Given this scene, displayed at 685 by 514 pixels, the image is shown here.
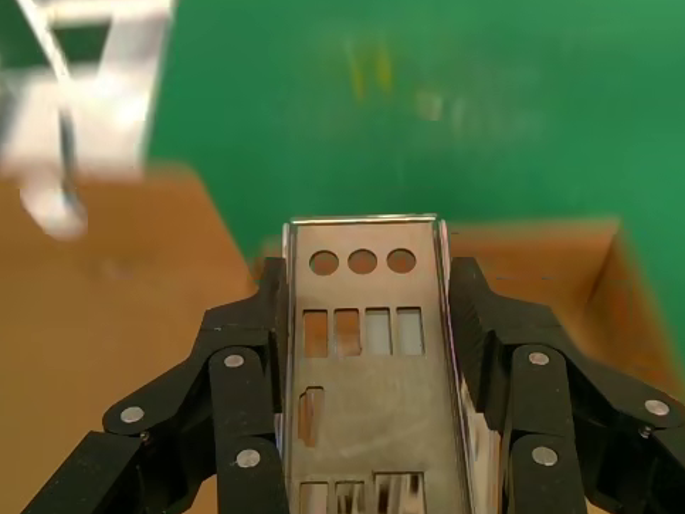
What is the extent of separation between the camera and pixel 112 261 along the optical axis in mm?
305

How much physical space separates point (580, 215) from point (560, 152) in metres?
0.049

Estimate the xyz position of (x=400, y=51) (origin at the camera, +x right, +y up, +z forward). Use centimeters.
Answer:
(4.3, 15.1, 45.8)

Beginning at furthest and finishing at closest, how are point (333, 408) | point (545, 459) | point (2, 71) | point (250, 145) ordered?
1. point (2, 71)
2. point (250, 145)
3. point (333, 408)
4. point (545, 459)

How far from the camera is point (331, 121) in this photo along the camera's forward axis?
1.391ft

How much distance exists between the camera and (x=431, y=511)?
5.34 inches

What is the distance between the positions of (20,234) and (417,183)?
22.6cm

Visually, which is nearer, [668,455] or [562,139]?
[668,455]

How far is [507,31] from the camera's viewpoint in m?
0.460

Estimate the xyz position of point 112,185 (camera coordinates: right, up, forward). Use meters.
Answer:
(-0.104, 0.032, 0.277)

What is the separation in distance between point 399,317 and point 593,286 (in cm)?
19.1

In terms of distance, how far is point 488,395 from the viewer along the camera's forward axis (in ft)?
0.447

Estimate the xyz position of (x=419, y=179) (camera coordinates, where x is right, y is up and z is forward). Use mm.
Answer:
(48, 48, 389)

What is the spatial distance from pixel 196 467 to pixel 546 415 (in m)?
0.064

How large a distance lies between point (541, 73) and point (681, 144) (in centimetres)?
10.3

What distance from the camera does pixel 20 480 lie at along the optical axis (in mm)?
247

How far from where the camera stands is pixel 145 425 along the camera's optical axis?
103 millimetres

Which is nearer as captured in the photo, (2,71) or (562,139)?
(562,139)

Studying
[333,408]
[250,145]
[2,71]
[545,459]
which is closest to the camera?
[545,459]

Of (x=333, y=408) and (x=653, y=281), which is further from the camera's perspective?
(x=653, y=281)

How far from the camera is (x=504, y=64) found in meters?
0.441

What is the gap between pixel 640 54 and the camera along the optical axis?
43.4cm

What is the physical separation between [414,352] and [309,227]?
4.7 centimetres
